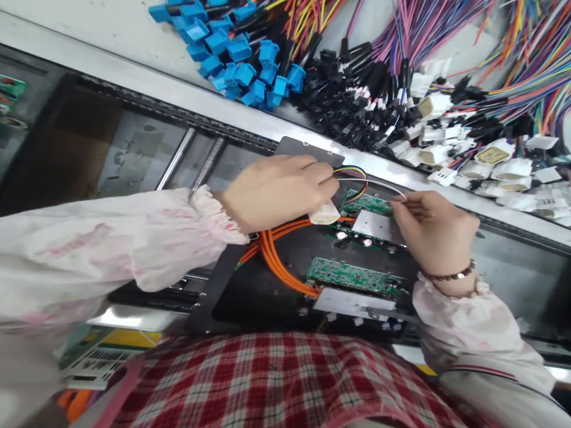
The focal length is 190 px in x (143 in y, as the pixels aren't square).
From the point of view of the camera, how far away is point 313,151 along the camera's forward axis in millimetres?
198

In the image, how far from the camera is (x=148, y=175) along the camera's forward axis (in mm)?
342

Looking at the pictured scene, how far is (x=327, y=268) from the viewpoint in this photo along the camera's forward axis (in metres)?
0.260

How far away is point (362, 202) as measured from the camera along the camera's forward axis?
0.253 m

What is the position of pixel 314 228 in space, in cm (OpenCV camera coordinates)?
(4.0, 2.6, 25.0)

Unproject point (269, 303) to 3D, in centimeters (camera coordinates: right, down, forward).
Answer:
(-1.9, 15.3, 24.5)

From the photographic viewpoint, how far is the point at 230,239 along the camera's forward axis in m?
0.157

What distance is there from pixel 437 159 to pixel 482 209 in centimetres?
16.5

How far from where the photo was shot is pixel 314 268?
25.8 cm

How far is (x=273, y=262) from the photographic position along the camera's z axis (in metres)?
0.228

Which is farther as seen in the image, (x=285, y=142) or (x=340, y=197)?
(x=340, y=197)

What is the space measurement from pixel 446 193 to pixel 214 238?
0.329 m

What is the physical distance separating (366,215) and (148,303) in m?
0.309

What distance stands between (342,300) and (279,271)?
95mm

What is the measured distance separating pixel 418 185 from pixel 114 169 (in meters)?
0.481

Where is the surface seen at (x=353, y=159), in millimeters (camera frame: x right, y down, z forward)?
(96, -102, 250)

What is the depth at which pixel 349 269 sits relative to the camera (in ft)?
0.857

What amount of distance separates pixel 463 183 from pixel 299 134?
25.6cm

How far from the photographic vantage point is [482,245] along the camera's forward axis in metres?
0.395
